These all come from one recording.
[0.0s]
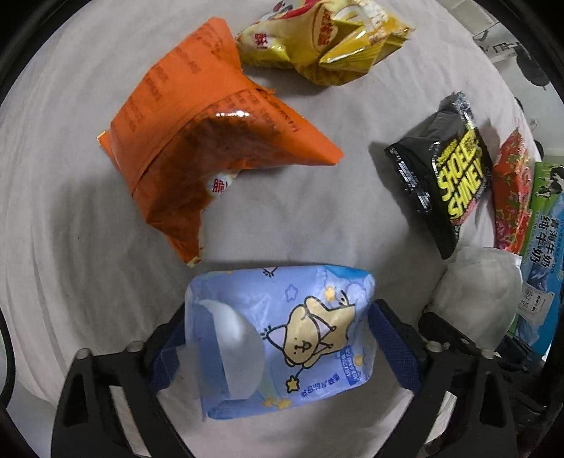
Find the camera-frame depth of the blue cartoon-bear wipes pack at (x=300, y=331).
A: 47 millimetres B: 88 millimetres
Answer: B: 88 millimetres
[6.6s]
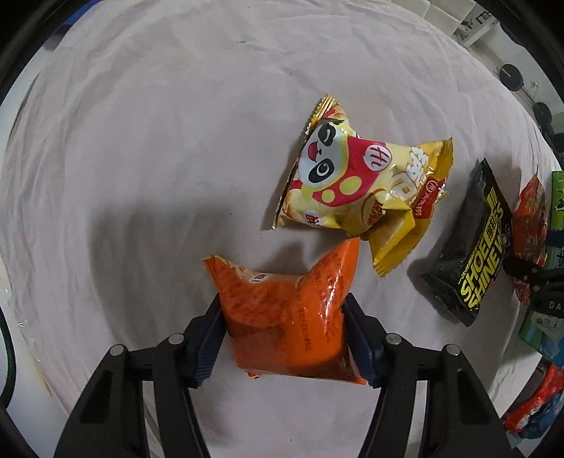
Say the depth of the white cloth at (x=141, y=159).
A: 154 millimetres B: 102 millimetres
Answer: B: 102 millimetres
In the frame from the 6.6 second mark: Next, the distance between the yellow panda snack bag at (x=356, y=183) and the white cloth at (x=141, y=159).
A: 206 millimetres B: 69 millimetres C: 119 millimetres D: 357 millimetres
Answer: C: 119 millimetres
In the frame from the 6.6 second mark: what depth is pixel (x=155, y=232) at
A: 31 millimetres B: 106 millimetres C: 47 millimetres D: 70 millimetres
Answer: B: 106 millimetres
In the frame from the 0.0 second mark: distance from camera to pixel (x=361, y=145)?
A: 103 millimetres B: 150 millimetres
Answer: A: 103 millimetres
